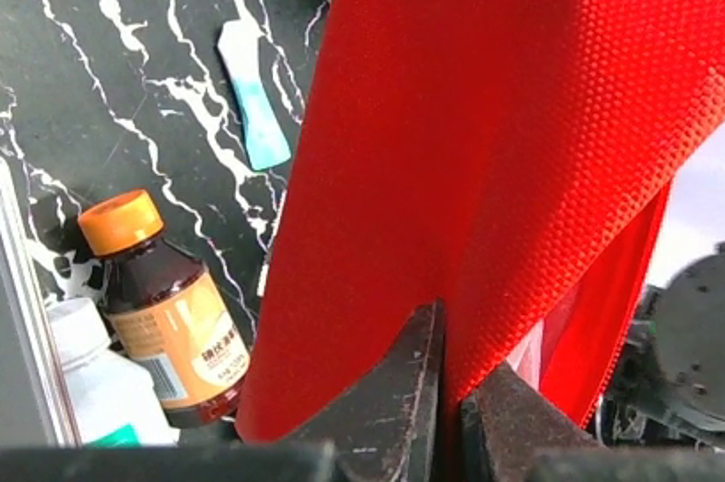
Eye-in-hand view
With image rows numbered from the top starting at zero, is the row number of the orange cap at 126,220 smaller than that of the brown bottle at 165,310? yes
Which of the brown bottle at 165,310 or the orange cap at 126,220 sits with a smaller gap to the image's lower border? the brown bottle
